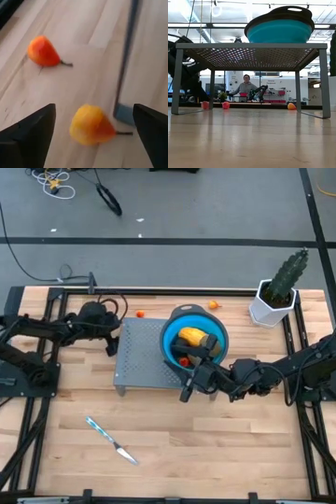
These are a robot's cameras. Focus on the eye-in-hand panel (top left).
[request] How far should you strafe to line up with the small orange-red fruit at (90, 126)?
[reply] My estimate is 0.4 cm to the left.
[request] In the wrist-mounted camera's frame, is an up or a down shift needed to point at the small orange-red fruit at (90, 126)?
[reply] It has to go down to point at the small orange-red fruit at (90, 126).
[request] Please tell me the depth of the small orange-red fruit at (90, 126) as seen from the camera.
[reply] Around 11.2 cm.
